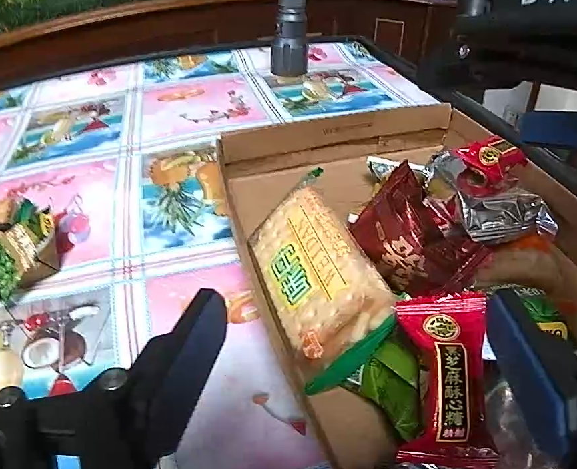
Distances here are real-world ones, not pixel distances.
(1) Distance from the spot at (235,375) to the spot at (89,225)? A rough figure will do.
Solution: 15 centimetres
(2) Which is farther from the spot the photo was taken from, the spot at (235,375) or the spot at (453,465)?
Solution: the spot at (235,375)
(3) Guess how far the spot at (24,91) is from the lens. A rough figure will do.
Solution: 44 centimetres
